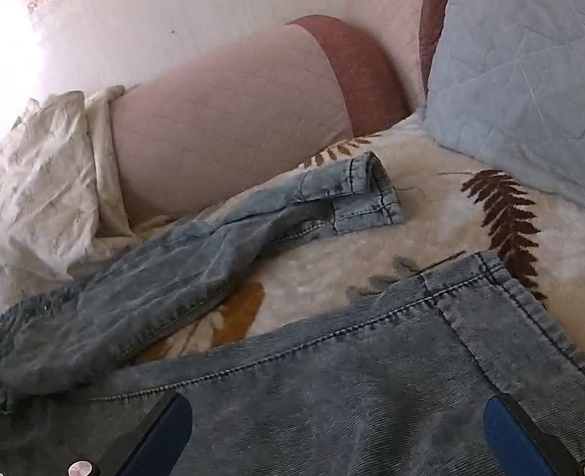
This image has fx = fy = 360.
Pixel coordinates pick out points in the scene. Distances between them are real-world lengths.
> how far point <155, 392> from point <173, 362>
28 mm
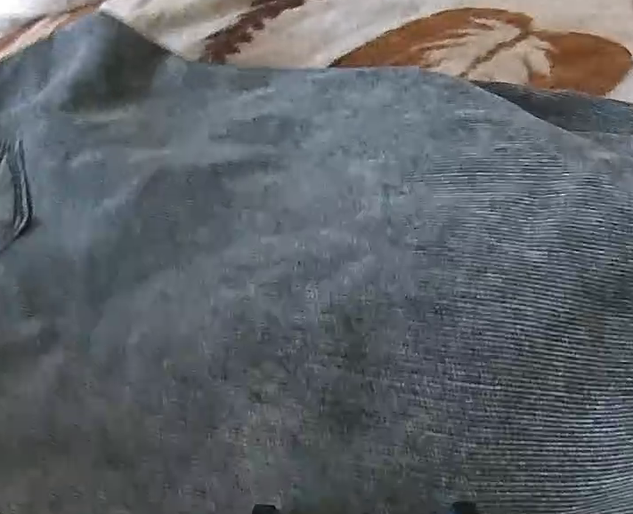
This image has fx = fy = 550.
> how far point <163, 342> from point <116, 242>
49 mm
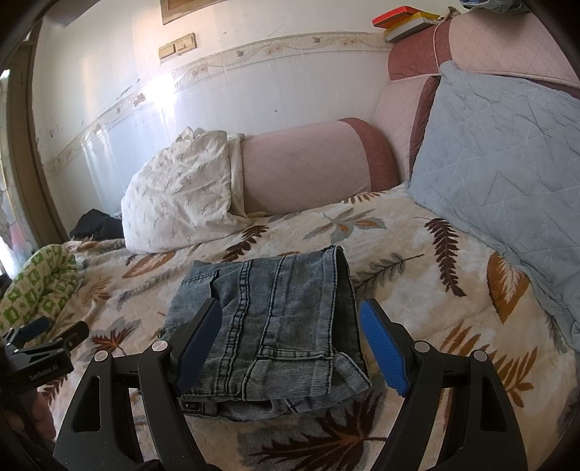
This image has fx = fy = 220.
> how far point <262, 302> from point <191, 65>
925 mm
